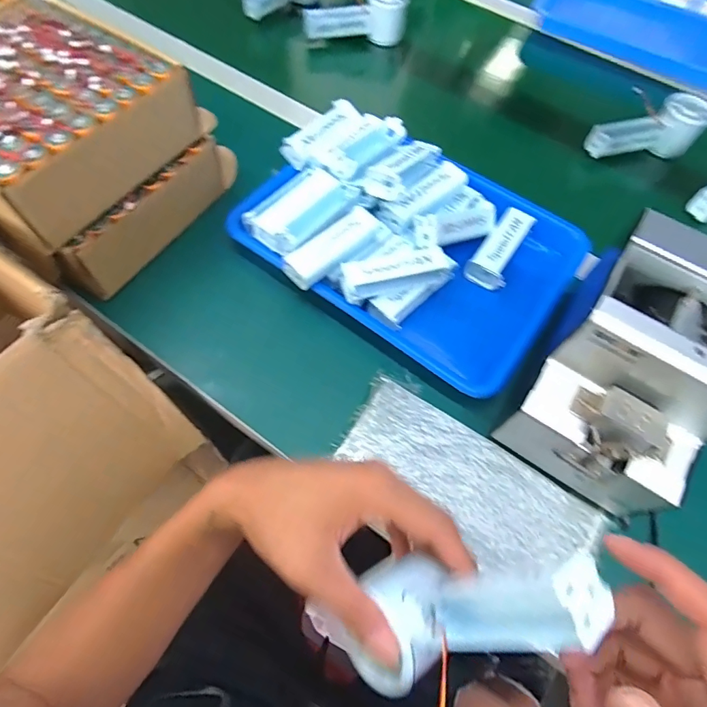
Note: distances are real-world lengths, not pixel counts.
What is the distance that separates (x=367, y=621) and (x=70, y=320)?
29.1 cm

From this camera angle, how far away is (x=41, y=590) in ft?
1.22

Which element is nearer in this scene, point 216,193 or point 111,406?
point 111,406

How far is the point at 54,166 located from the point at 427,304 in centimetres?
35.0

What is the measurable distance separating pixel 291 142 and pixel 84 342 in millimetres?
313

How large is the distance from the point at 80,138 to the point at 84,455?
0.848 feet

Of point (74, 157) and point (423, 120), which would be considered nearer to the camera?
point (74, 157)

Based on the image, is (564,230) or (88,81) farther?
(564,230)

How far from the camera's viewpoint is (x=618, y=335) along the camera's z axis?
12.34 inches

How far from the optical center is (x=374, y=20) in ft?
2.20

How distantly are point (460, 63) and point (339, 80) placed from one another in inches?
12.20

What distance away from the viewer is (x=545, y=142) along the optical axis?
41.88 inches

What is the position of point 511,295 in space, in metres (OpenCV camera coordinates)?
(0.168, -0.062, 0.480)

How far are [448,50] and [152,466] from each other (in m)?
1.13

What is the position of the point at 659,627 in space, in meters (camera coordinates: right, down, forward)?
(0.142, 0.127, 0.214)

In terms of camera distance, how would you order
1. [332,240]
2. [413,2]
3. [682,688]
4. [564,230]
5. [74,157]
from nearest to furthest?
[682,688]
[74,157]
[332,240]
[564,230]
[413,2]

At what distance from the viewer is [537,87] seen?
107.2cm

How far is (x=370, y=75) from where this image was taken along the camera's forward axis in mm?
758

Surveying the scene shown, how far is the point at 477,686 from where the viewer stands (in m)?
0.52

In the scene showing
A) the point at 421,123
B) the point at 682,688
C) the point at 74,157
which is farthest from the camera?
the point at 421,123

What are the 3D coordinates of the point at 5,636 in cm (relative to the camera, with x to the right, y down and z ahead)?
(-27.5, 22.4, 35.5)

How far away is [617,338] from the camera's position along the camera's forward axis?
315 millimetres

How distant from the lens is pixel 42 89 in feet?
1.21
